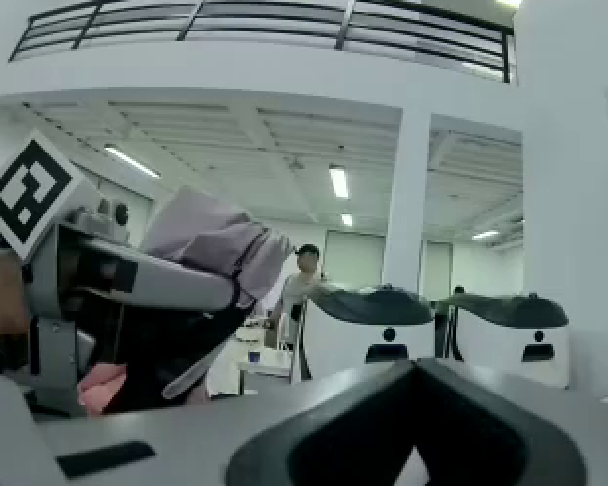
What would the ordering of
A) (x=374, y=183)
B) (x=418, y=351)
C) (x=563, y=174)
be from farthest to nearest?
1. (x=374, y=183)
2. (x=563, y=174)
3. (x=418, y=351)

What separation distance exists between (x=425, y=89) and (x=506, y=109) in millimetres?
682

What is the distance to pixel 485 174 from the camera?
3.07m

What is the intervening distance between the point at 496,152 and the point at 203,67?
2853mm

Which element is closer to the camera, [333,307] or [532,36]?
[333,307]

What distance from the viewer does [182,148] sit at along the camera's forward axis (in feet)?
13.32

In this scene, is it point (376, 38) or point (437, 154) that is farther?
point (437, 154)

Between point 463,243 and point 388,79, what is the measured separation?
4617 mm

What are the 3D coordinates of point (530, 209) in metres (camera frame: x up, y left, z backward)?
(0.216, -1.509, -1.609)

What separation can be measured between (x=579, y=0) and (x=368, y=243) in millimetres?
5007

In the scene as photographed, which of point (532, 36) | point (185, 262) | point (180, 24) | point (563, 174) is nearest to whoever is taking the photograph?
point (185, 262)

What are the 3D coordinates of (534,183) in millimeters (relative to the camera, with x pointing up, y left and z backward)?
(396, -1523, -1568)

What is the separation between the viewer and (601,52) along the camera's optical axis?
32.40 inches

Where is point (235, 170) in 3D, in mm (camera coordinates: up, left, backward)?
(1029, 1020, -4430)

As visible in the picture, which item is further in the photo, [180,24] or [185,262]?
[180,24]

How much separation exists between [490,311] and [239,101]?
233.1 centimetres

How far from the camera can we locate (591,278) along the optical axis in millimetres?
962

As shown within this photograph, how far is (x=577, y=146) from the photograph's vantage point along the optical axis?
3.579 ft

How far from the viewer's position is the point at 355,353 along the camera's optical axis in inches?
41.45

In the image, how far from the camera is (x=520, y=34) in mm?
1794

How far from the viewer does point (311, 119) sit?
278.8 cm

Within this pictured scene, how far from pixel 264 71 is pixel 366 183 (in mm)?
2294

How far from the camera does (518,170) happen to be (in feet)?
9.01
